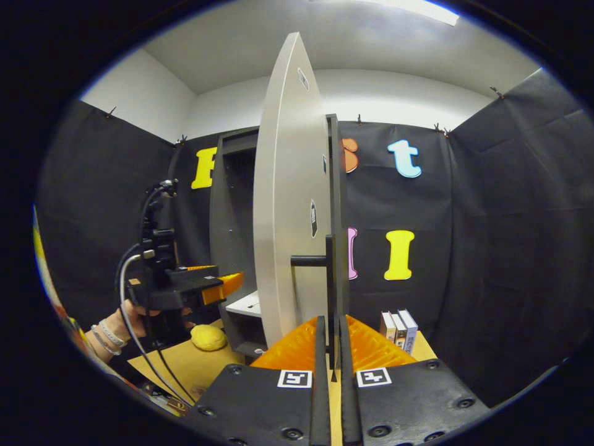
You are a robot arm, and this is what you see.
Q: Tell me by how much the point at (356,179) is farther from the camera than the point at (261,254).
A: That's about 819 mm.
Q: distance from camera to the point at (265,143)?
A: Looks like 109 mm.
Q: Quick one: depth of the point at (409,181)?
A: Its depth is about 870 mm.
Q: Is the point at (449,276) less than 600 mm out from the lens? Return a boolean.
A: False
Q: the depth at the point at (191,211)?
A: About 1020 mm from the camera.
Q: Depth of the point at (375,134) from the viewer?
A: 928 mm.
